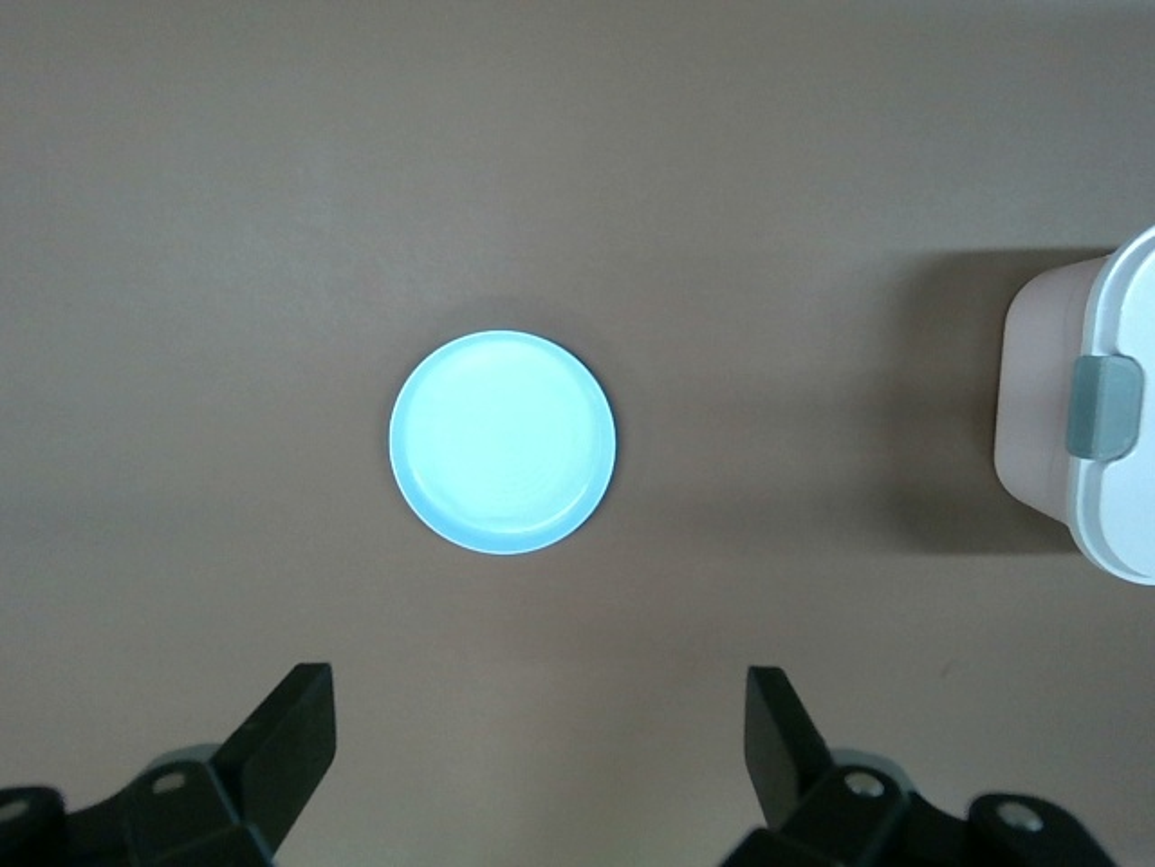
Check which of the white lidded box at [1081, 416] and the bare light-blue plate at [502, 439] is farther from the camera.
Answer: bare light-blue plate
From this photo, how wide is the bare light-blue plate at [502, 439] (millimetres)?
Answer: 187
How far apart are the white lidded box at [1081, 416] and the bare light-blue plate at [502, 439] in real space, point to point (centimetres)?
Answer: 41.1
